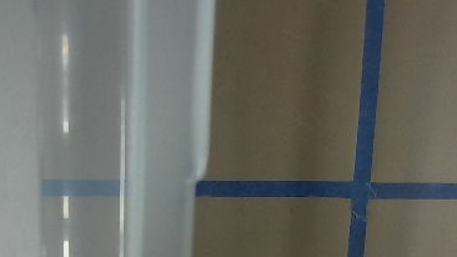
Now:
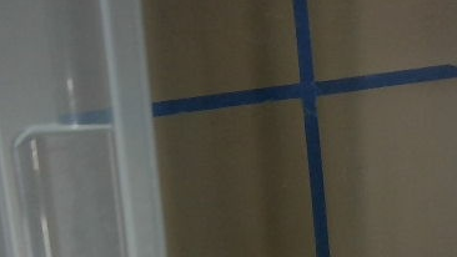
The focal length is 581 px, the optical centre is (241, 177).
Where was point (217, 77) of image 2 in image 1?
[256, 162]
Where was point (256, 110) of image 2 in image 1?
[296, 205]
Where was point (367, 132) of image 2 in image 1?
[421, 247]
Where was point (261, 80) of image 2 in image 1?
[308, 172]
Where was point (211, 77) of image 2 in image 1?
[249, 161]
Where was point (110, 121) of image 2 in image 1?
[120, 194]
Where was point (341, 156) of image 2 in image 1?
out of view
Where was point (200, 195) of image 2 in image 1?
out of view
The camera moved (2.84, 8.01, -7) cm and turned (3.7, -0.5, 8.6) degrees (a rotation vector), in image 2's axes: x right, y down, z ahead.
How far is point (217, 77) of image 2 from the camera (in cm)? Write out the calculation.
Match in image 1: (256, 162)
Lens distortion: small
Corrected for the turn = (256, 162) rotated by (-3.7, 0.5, -8.6) degrees = (261, 197)
Parallax in y = 197 - 77 = 120 px
Pixels from centre = 197 - 177 = 20 px
Depth = (focal length × move down - pixels from centre × move ahead) / parallax = (581 × 8.01 - 20 × (-7)) / 120 = (4653.81 - (-140)) / 120 = 4793.81 / 120 = 39.9 cm
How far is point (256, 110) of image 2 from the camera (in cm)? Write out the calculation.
Match in image 1: (296, 205)
Lens distortion: small
Corrected for the turn = (296, 205) rotated by (-3.7, 0.5, -8.6) degrees = (308, 234)
Parallax in y = 234 - 110 = 124 px
Pixels from centre = 234 - 177 = 57 px
Depth = (focal length × move down - pixels from centre × move ahead) / parallax = (581 × 8.01 - 57 × (-7)) / 124 = (4653.81 - (-399)) / 124 = 5052.81 / 124 = 40.7 cm
